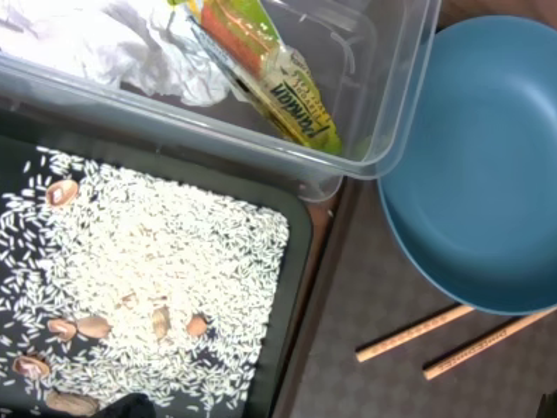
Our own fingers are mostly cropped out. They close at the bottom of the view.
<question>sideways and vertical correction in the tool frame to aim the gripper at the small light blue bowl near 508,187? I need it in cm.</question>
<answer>right by 12.8 cm and down by 3.9 cm</answer>
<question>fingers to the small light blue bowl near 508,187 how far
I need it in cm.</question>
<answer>~30.5 cm</answer>
